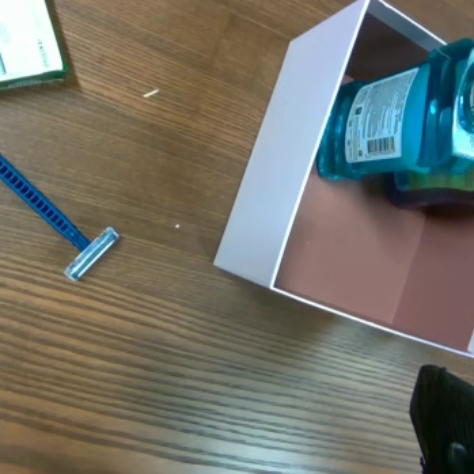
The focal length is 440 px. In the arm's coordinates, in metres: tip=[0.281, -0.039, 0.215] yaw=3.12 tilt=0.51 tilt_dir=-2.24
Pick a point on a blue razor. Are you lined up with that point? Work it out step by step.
Blue razor: pixel (91, 250)
Where the gripper would land: (97, 262)
Offset right in the picture ≈ -0.004 m
Offset up in the picture ≈ 0.009 m
Picture right, in the arm's axes = (cos(yaw), sin(yaw)) = (cos(3.12), sin(3.12)) = (-1.000, 0.022)
Picture up, in the arm's axes = (-sin(yaw), cos(yaw)) = (-0.022, -1.000)
Move = offset right · picture right + offset up · picture up = -0.004 · (-1.000, 0.022) + 0.009 · (-0.022, -1.000) = (0.004, -0.009) m
New position = tip + move = (0.281, -0.039) + (0.004, -0.009) = (0.285, -0.048) m
Distance to move = √(0.004² + (-0.009)²) = 0.010 m
Lined up (within 0.02 m)? 0.010 < 0.02, so yes
